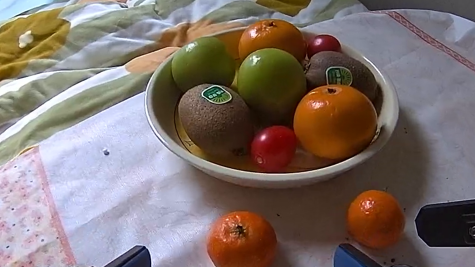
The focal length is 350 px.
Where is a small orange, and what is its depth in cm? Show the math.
Position in the image: (241, 240)
Edges: (207, 244), (276, 244)
Size in pixels = 276 - 207 = 69 px
Real size ~ 4.0 cm
Depth = focal length * real size / size in pixels = 350 * 4.0 / 69 = 20.3 cm
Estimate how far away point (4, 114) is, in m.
0.604
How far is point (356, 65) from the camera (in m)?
0.264
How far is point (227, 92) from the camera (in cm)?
24.9
